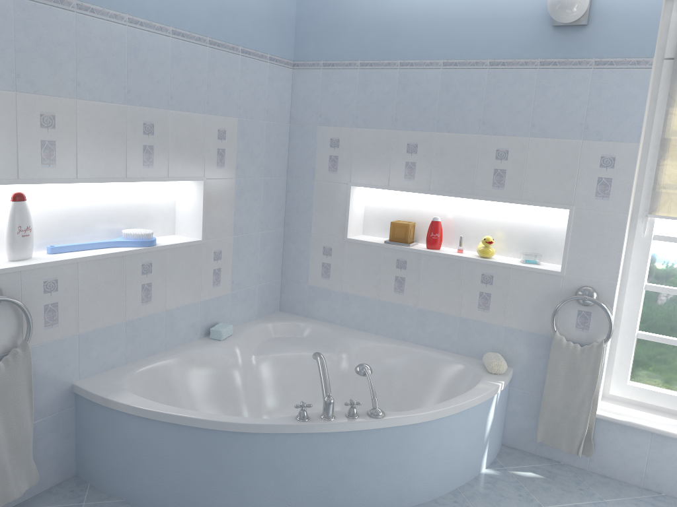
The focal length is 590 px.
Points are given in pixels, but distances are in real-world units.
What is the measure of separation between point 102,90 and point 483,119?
1.85 meters

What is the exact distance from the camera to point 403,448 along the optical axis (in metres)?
2.53

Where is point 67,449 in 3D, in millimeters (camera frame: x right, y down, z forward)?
(-1205, 870, 2603)

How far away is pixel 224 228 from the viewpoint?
3.29 m

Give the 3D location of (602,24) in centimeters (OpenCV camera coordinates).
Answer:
(124, -107, 274)

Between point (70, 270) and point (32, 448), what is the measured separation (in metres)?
0.76

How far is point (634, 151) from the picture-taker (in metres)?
2.74

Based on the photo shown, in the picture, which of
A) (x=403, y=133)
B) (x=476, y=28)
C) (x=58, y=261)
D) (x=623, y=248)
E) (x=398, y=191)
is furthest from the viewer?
(x=398, y=191)

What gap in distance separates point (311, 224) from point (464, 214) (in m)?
0.95

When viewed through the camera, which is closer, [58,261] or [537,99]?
[58,261]

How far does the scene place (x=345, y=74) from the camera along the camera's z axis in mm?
3447

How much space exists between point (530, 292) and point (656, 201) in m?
0.74

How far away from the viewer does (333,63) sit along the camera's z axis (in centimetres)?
348

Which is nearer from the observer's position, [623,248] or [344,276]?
[623,248]

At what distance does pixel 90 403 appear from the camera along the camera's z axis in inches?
99.7

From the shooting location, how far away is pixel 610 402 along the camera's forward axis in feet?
10.1

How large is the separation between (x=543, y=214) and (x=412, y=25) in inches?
49.4

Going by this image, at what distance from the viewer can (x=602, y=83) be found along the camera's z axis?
109 inches

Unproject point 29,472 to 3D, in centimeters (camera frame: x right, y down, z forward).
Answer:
(-126, 89, 238)

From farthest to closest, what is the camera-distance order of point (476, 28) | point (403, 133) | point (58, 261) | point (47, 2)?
point (403, 133) → point (476, 28) → point (58, 261) → point (47, 2)

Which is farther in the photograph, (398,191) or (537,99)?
(398,191)

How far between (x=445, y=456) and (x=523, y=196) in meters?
1.35

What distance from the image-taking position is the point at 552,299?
3.01 meters
